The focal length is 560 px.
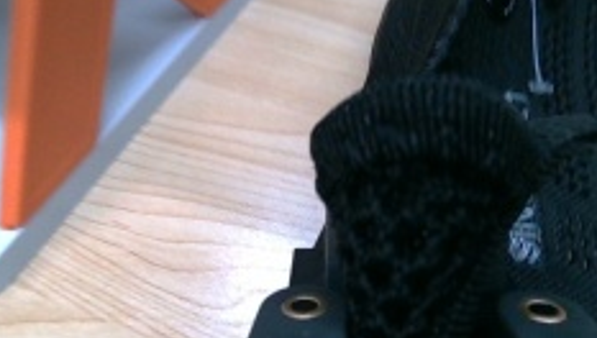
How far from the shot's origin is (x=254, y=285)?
0.171 metres

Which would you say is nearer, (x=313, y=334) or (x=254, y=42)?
(x=313, y=334)

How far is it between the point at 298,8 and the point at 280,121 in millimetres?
65

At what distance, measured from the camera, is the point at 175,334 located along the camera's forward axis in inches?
6.40

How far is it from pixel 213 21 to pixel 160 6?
0.023m

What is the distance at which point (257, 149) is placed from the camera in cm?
20.2

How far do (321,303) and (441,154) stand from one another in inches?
1.09

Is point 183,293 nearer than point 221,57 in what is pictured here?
Yes

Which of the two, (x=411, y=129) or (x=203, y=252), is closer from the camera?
(x=411, y=129)

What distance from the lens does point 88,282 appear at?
17.3cm

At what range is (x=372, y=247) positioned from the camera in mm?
79

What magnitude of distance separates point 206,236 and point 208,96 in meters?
0.062

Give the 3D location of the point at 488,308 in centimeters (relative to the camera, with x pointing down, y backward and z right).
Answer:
(2.0, -7.9, 2.8)

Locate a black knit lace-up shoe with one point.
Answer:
(557, 88)

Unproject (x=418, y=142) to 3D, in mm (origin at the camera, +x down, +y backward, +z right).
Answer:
(-4, -77, 17)

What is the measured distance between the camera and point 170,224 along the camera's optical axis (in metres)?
0.185

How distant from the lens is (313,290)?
0.084 metres

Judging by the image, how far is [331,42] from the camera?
236mm
